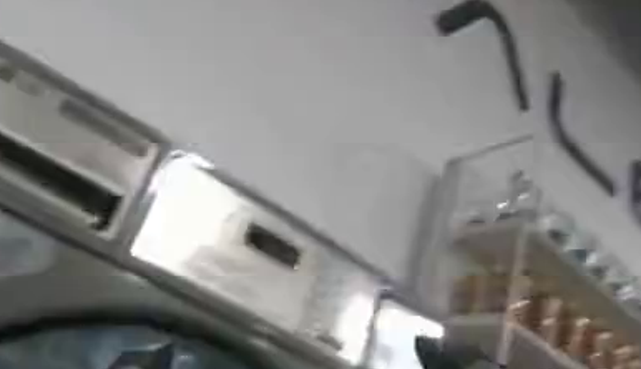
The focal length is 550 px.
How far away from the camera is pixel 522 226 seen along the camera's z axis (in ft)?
6.14

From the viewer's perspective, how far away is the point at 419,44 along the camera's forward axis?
8.149 feet

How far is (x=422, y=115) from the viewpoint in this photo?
2391 millimetres

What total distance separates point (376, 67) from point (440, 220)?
25.96 inches

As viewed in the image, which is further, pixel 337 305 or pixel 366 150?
pixel 366 150

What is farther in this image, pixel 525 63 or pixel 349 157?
pixel 525 63

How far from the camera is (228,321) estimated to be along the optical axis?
0.54 metres

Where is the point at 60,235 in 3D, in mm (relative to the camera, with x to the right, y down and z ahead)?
(-231, 45, 469)

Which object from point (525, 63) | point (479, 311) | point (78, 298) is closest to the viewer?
point (78, 298)

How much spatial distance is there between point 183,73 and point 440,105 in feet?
4.09

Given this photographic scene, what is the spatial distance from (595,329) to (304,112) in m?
1.44

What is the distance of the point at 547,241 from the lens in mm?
1983

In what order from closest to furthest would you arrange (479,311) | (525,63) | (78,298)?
(78,298), (479,311), (525,63)

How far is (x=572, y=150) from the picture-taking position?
3.19m

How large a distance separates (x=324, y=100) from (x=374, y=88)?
0.28 metres

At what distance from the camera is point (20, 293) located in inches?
17.41

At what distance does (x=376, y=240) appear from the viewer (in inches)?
80.99

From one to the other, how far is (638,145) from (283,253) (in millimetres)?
3830

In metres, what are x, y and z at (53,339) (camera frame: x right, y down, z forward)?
(-0.232, 0.134, 0.452)

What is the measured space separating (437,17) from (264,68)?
1.08 meters

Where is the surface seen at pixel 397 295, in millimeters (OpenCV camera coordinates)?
(97, 141, 706)

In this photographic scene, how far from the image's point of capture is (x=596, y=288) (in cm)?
215.4

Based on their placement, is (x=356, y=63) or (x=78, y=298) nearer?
(x=78, y=298)
